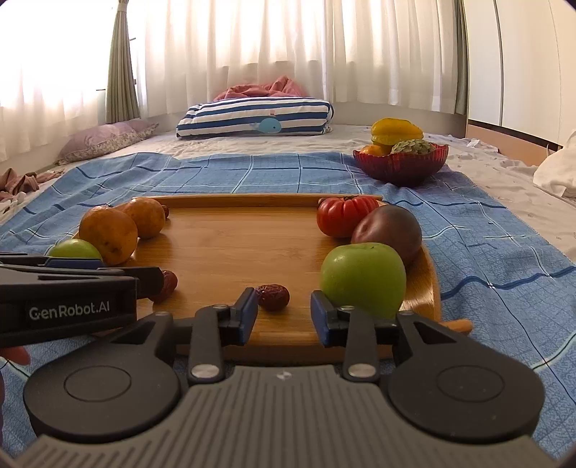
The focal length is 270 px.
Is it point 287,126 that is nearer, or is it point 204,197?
point 204,197

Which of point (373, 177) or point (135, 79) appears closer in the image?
point (373, 177)

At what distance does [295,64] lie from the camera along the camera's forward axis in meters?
1.47

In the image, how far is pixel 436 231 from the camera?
0.31 m

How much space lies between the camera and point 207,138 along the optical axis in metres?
1.16

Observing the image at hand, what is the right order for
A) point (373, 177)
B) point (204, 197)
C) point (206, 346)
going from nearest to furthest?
point (206, 346) → point (204, 197) → point (373, 177)

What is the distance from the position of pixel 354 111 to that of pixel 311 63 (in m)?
0.41

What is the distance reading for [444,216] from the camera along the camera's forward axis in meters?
0.34

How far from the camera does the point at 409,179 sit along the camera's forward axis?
49.5 cm

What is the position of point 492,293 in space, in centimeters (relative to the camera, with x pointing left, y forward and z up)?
(-19.9, 19.6, -6.2)

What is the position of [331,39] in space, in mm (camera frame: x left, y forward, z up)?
(-281, 1334, 1168)

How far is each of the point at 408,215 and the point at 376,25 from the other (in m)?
1.73

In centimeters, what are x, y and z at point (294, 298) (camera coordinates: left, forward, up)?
(-0.7, 21.1, -5.5)

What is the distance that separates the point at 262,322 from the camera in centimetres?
18.9

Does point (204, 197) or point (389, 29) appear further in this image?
point (389, 29)

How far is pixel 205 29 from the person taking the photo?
1.34m

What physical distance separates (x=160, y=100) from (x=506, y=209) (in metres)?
1.96

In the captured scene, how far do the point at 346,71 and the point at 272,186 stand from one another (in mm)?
1387

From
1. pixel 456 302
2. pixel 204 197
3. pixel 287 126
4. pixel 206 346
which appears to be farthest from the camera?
pixel 287 126

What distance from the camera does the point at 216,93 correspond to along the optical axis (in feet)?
5.05

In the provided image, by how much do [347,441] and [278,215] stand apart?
12.66 inches

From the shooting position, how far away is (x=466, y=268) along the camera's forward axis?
0.715ft

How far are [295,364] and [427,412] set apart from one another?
0.13 meters
